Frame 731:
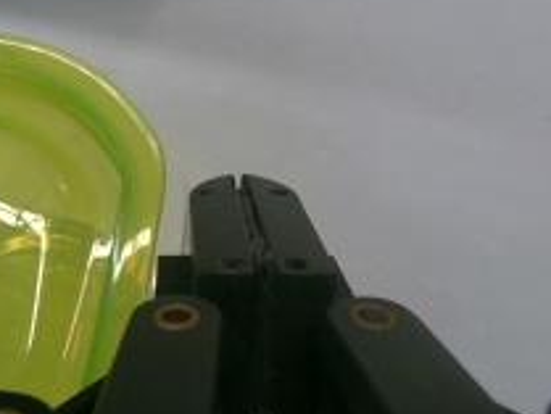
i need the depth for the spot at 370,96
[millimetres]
Approx. 181mm

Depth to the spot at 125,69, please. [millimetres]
Approx. 190mm

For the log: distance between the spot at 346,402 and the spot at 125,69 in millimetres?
Approx. 153mm

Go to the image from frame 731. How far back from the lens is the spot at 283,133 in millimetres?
Approx. 177mm

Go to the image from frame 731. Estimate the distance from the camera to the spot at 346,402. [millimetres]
Approx. 67mm

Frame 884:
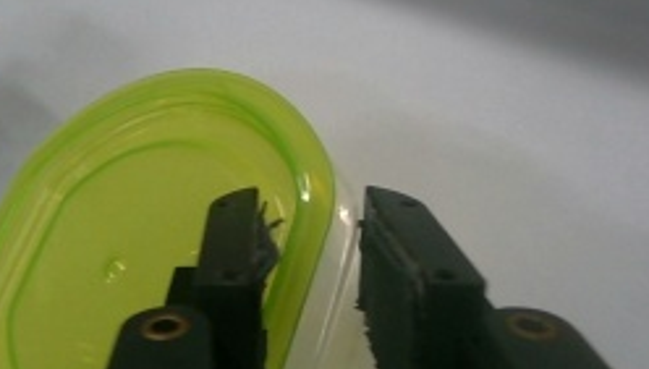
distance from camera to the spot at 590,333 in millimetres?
Approx. 136mm

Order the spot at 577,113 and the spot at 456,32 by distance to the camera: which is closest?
The spot at 577,113

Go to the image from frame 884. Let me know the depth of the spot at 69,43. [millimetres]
Approx. 302mm

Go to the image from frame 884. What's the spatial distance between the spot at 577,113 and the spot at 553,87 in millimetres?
Approx. 11mm

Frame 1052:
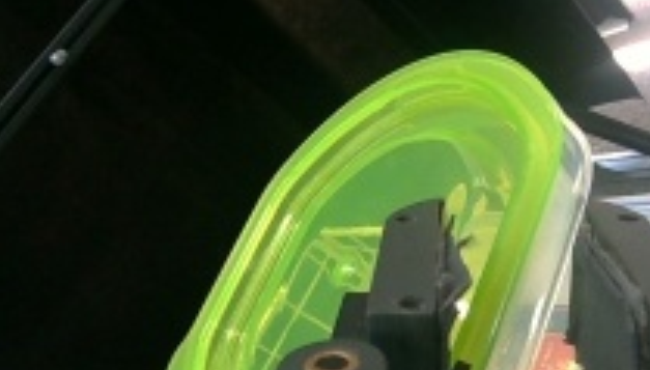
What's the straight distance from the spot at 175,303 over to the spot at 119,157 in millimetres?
Approx. 263mm

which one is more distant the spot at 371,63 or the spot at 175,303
The spot at 371,63

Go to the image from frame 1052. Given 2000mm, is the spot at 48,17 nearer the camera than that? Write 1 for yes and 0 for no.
1

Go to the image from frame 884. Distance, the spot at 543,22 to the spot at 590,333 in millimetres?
Approx. 95mm

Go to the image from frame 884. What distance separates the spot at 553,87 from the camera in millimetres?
Approx. 170mm

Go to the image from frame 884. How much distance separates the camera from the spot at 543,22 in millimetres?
Approx. 182mm

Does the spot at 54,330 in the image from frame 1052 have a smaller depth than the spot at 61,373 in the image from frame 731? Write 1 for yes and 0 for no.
0

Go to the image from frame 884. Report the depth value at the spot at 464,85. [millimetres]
Approx. 183mm

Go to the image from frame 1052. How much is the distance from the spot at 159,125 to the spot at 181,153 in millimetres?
Approx. 58mm

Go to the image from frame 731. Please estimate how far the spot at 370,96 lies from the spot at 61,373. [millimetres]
Approx. 119mm

